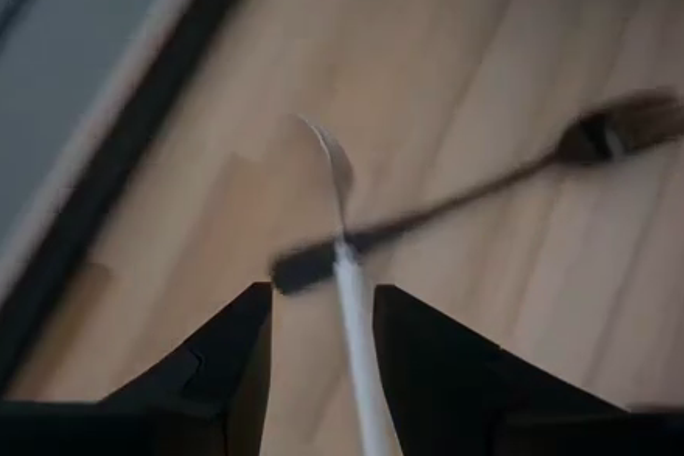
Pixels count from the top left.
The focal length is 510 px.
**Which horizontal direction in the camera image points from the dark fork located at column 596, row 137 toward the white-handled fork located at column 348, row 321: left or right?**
left

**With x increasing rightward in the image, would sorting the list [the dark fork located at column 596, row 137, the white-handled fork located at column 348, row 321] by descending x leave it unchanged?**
yes

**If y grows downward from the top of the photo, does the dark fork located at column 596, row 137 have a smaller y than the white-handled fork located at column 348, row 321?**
yes

